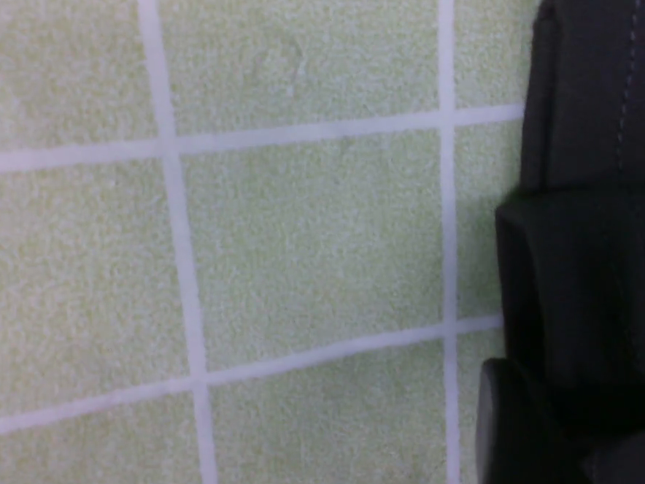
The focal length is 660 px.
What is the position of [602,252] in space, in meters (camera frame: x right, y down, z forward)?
(0.045, 0.002, 0.105)

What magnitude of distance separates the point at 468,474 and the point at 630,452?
0.04m

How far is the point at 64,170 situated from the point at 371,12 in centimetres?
5.5

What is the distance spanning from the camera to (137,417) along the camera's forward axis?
118mm

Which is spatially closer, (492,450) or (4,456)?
(492,450)

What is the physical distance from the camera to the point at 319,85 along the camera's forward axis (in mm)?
110

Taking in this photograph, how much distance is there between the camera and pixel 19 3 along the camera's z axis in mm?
98

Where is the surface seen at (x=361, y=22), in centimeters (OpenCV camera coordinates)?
(0.6, -3.6, 10.9)

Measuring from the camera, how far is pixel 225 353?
11.8cm

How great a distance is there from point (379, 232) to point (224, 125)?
3.3 cm

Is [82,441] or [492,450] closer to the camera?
[492,450]

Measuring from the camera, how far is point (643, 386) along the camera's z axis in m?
0.11

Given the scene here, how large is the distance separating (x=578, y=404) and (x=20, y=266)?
9.2 cm

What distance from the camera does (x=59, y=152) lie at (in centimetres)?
10.4

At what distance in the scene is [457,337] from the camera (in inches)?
5.03

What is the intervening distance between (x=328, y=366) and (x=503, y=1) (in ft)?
0.23

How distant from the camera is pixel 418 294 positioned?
12.4 centimetres

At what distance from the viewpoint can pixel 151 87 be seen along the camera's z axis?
0.343 feet

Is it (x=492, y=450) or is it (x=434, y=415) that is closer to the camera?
(x=492, y=450)

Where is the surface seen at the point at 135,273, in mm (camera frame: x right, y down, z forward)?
(-31, 5, 111)
